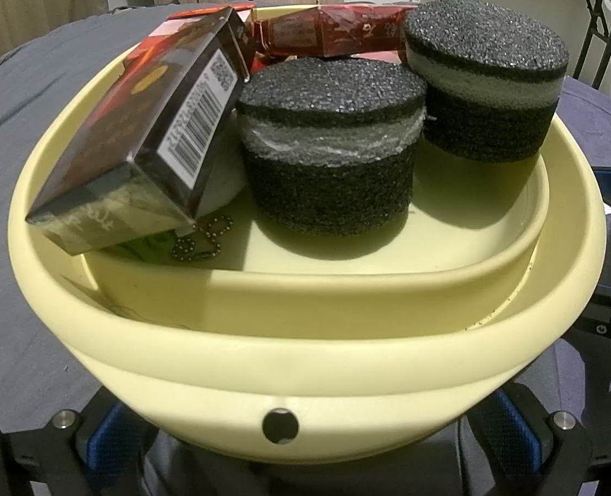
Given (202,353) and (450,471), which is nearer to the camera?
(202,353)

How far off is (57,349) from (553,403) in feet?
0.60

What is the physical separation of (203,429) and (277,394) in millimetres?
17

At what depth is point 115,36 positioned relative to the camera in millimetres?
285

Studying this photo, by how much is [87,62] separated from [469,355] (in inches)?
14.94

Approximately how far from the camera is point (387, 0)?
4.688 ft

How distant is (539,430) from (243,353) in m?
0.07

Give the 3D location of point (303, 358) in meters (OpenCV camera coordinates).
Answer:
(0.000, 0.017, 0.049)

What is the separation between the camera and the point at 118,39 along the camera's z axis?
280mm

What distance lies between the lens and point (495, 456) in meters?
0.07

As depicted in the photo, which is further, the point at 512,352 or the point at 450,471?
the point at 450,471

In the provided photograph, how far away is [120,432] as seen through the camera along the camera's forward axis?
6.5cm

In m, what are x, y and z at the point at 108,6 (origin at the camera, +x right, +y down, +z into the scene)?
(-0.980, -1.206, 1.114)

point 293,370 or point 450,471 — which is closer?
point 293,370

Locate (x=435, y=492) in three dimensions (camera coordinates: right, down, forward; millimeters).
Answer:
(37, 69, 70)

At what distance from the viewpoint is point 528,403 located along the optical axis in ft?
0.21

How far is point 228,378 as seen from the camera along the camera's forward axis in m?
0.05

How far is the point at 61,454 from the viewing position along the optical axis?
48 mm

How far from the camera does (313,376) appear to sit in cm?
4.8

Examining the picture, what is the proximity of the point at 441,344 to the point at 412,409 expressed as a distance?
0.01 meters
